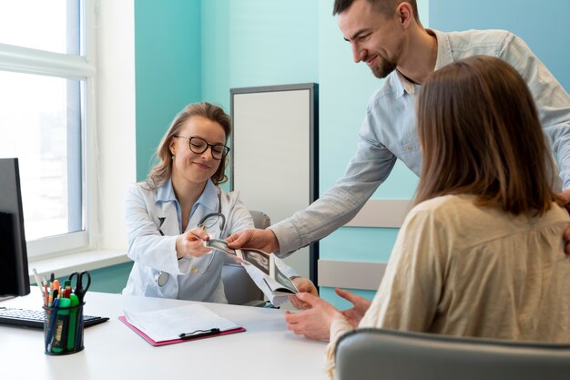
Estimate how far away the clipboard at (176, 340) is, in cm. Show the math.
Opposite edges: (118, 318), (245, 331)
Actual size ≈ 34.2 cm
Apparent size = √((245 - 118)² + (331 - 318)²) = 128 px
Focal length ≈ 610 px
Depth = focal length × actual size / apparent size = 610 × 34.2 / 128 = 163.0 cm
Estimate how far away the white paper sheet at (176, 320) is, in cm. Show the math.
Opposite edges: (124, 312), (243, 329)
Actual size ≈ 34.5 cm
Apparent size = √((243 - 124)² + (329 - 312)²) = 120 px
Depth = focal length × actual size / apparent size = 610 × 34.5 / 120 = 175.4 cm
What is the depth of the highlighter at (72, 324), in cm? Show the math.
Opposite edges: (74, 293), (71, 349)
Actual size ≈ 13.8 cm
Apparent size = √((74 - 71)² + (349 - 293)²) = 56 px
Depth = focal length × actual size / apparent size = 610 × 13.8 / 56 = 150.3 cm
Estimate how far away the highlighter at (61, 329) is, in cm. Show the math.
Opposite edges: (62, 297), (60, 354)
Actual size ≈ 14.0 cm
Apparent size = √((62 - 60)² + (354 - 297)²) = 57 px
Depth = focal length × actual size / apparent size = 610 × 14.0 / 57 = 149.8 cm
